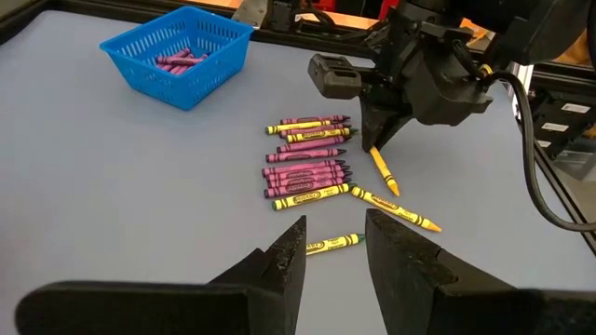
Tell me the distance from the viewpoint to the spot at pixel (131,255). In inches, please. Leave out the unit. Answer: 9.3
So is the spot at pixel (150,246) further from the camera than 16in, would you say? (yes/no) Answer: No
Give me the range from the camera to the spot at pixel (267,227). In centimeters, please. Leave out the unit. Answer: 27.0
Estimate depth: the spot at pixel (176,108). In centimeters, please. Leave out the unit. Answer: 35.9
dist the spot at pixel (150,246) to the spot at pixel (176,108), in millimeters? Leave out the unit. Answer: 180
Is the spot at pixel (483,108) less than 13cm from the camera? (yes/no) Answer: No
